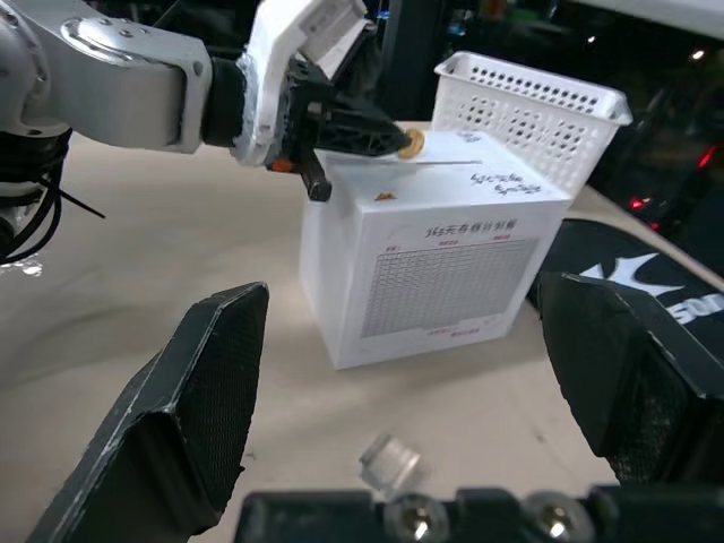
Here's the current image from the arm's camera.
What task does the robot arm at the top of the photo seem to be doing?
It seems to be putting a gold coin into the slot of a white savings box.

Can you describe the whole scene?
A robot arm reaches in from the upper left, holding a round gold piece over a white box printed with Chinese text and a grid. A white perforated basket stands behind the box, and a dark item with a white design lies to the right. The black jaws of another gripper frame the view of the pale tabletop.

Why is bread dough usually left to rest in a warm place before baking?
Warmth helps the yeast produce gas, which makes the dough rise.

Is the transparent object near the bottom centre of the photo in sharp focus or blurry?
Blurry

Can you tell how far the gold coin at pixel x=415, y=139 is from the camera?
Approximately 31.2 cm.

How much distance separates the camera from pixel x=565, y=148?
Somewhere near 53.2 cm.

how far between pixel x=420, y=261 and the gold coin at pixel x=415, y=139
Approximately 9.0 cm.

